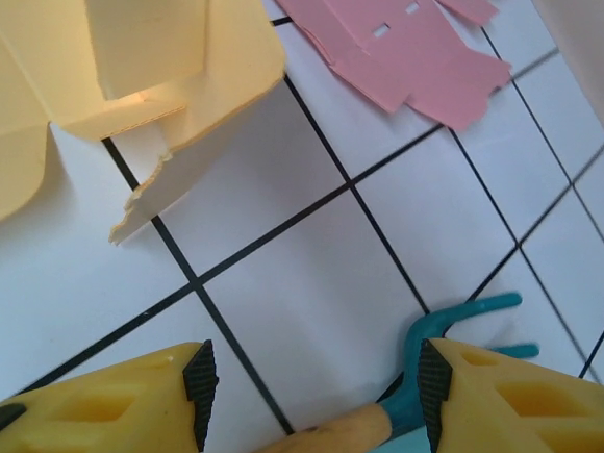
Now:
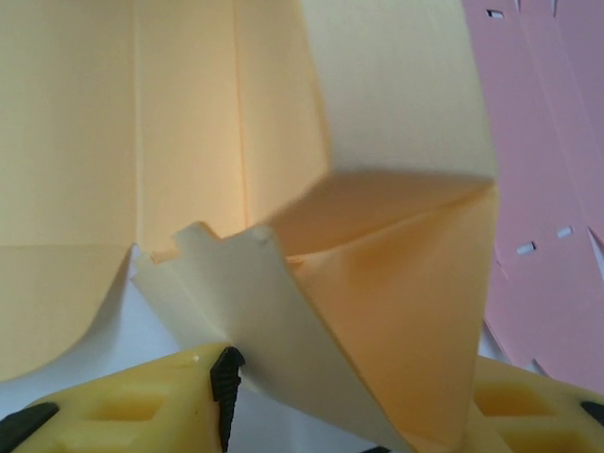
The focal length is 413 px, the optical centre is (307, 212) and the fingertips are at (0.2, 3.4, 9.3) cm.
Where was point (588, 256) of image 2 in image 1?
[440, 21]
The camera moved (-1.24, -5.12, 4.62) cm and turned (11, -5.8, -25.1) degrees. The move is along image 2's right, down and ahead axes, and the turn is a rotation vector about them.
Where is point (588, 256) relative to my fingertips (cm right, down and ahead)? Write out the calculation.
In image 1: (440, 21)
Lens distortion: small
With the camera's turn undone = (440, 21) rotated by (-11, 5.8, 25.1) degrees = (530, 182)
Shift in y = 182 - 256 = -74 px
Pixels from centre = 182 - 212 = -30 px
Depth = (focal length * move down - pixels from centre * move ahead) / shift = (413 * (-5.12) - (-30) * 4.62) / (-74) = (-2114.56 - (-138.6)) / (-74) = -1975.96 / (-74) = 26.7 cm
Right of the camera ≈ 18.4 cm
Down from the camera ≈ 2.9 cm
From the fingertips = (right, down, depth) - fingertips = (18.4, 2.9, 26.7) - (0.2, 3.4, 9.3) = (18.2, -0.5, 17.4) cm
Between the fingers? no
